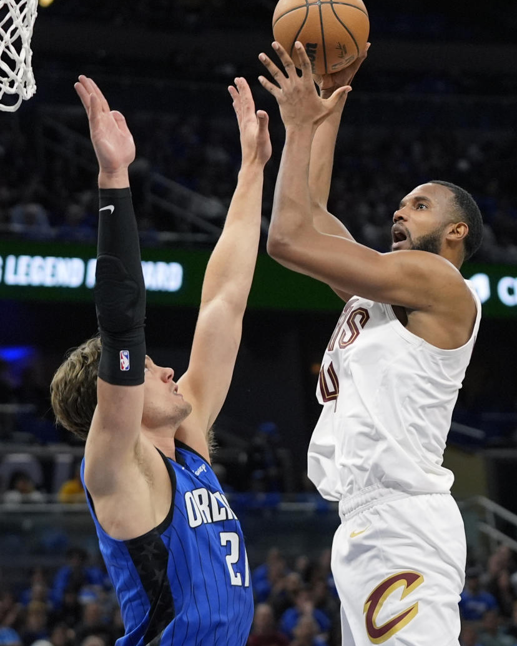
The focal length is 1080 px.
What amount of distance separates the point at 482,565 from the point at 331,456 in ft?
32.4

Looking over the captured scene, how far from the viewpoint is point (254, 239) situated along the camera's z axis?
396 cm

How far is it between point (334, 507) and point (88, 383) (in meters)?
9.54

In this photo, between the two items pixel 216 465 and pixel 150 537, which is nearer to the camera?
pixel 150 537

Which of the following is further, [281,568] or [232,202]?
[281,568]

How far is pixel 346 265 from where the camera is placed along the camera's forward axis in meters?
3.50

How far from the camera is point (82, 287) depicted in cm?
1613

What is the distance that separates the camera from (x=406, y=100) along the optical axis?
834 inches

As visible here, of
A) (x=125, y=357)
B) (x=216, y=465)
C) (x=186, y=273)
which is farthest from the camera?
(x=186, y=273)

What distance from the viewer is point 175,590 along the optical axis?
2.96 meters

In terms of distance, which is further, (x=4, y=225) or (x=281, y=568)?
(x=4, y=225)

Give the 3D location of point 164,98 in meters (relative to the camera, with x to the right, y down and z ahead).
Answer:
(-1.74, -4.15, 20.03)

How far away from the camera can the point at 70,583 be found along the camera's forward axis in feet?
34.3

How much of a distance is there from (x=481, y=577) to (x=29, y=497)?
5157mm

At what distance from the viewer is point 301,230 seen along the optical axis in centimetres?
350

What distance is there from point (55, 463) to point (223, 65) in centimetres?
1222

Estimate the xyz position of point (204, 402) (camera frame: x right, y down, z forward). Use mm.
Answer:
(-180, 263, 3602)

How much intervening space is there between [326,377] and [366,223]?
46.6 ft

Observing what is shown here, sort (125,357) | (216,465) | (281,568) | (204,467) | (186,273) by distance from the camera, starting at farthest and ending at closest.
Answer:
1. (186,273)
2. (216,465)
3. (281,568)
4. (204,467)
5. (125,357)

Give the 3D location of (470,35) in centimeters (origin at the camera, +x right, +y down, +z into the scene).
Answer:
(493, -669, 2516)

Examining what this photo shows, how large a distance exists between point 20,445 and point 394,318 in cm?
1057

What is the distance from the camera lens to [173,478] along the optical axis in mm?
3065

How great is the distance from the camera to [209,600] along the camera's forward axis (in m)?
2.98
